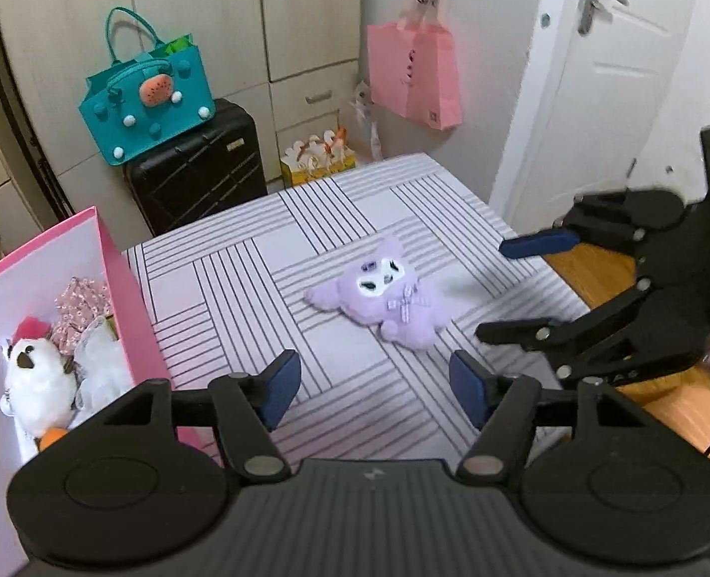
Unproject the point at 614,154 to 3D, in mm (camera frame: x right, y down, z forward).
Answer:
(964, -490, 1080)

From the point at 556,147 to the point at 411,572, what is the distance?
111.0 cm

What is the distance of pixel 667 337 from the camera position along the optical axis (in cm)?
12.0

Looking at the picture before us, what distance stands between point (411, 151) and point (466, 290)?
875mm

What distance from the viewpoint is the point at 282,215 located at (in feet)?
1.358

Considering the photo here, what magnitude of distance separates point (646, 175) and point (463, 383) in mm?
1727

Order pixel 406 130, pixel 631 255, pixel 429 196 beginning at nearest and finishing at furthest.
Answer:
pixel 631 255 → pixel 429 196 → pixel 406 130

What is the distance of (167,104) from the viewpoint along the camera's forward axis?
2.217 ft

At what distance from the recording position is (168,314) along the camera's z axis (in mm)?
331

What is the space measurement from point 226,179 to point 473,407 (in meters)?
0.906

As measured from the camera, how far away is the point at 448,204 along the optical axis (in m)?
0.430

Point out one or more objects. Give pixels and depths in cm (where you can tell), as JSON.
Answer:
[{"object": "cream wardrobe", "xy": [177, 21], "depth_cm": 67.6}, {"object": "pink box", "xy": [122, 292]}, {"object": "white stuffed toy", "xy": [34, 382]}, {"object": "pink paper bag", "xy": [415, 76], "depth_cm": 84.3}]

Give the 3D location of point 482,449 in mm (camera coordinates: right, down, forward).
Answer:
(24, 31, 63)

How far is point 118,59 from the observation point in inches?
25.32

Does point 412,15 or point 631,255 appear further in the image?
point 412,15

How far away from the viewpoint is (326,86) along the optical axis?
1.109 m

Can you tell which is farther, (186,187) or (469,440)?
(186,187)

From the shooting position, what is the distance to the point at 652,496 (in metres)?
0.039
